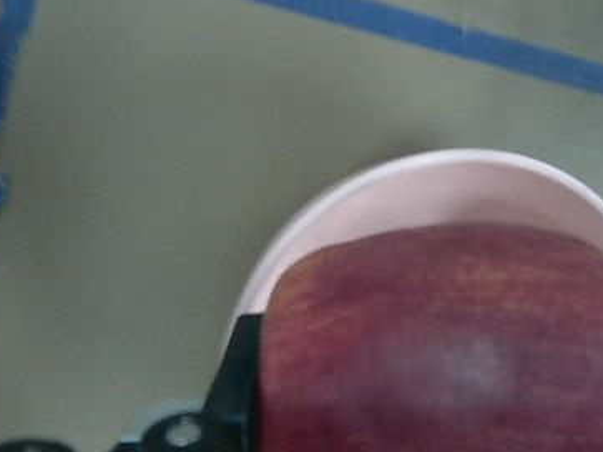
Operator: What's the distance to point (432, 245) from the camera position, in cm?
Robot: 13.2 centimetres.
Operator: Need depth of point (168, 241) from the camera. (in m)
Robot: 0.235 metres.
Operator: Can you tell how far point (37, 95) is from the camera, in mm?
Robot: 220 millimetres.
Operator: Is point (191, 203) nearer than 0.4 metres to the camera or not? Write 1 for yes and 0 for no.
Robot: 1
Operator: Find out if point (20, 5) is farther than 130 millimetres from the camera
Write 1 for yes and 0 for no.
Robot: 1
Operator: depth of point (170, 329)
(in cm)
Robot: 24.1 centimetres.
